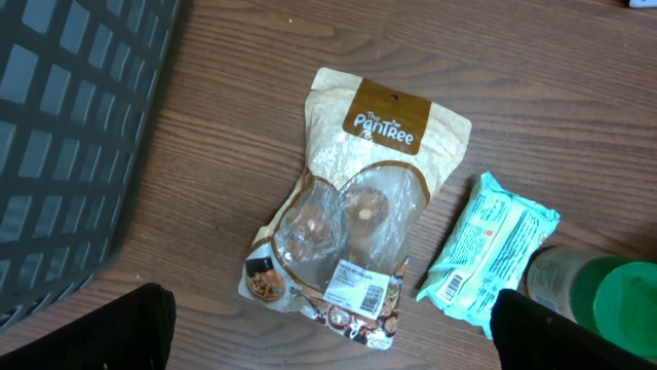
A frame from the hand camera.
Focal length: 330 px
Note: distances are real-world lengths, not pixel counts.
distance from pixel (201, 175) to pixel (161, 148)	1.9 in
camera-to-pixel (33, 235) distance	7.4 in
estimated depth of pixel (512, 339)	3.4 in
